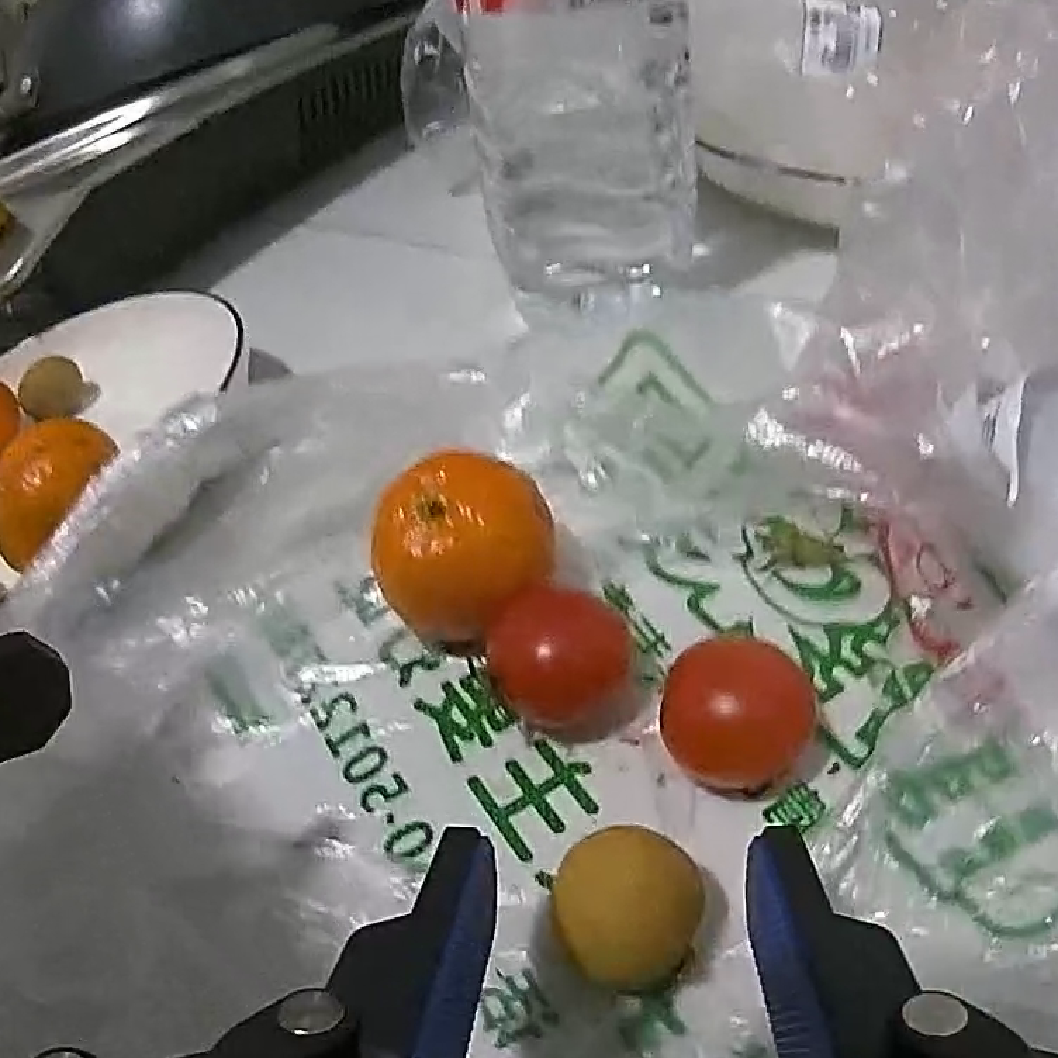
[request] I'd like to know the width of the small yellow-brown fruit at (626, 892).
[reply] 2.3 cm
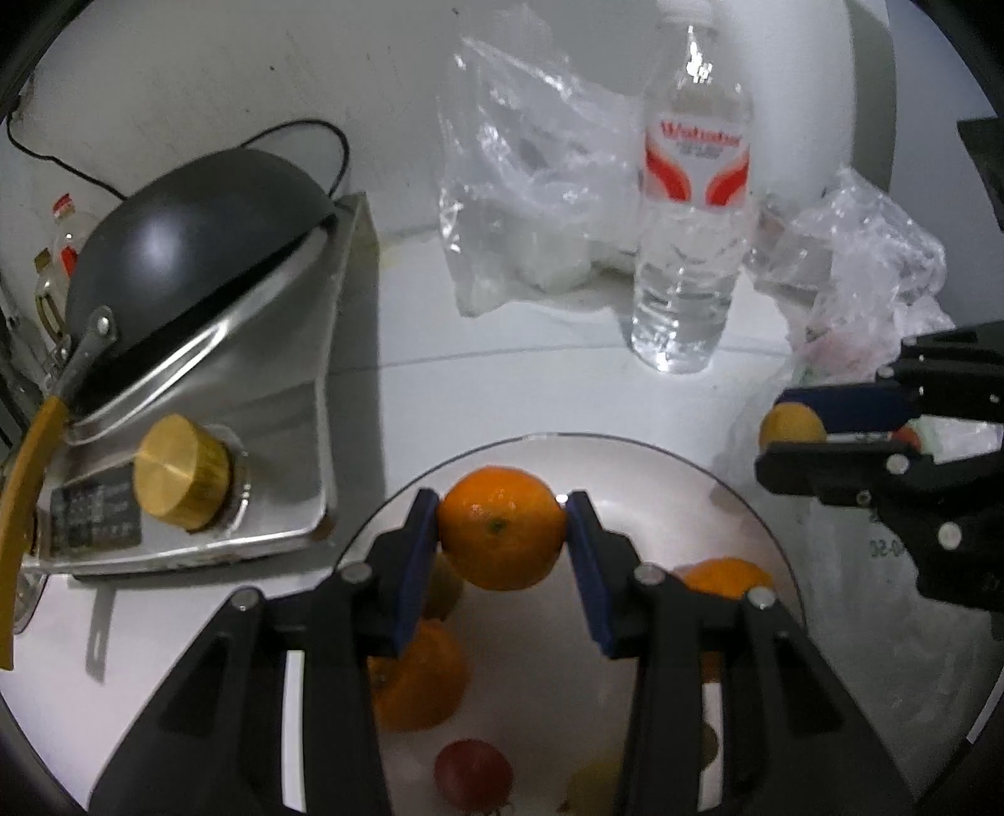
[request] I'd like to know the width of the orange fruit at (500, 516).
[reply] 3.6 cm
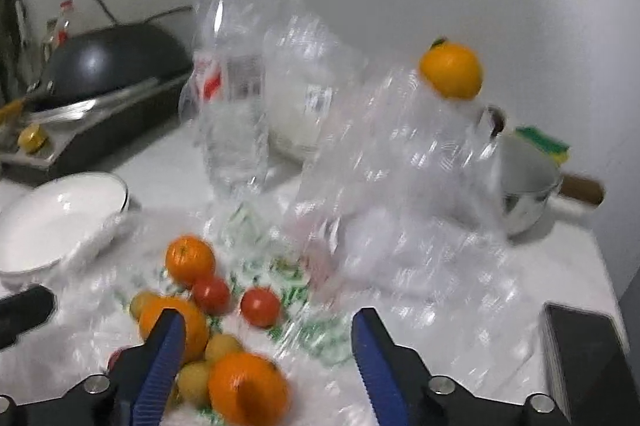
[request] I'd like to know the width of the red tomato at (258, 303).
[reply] 2.7 cm
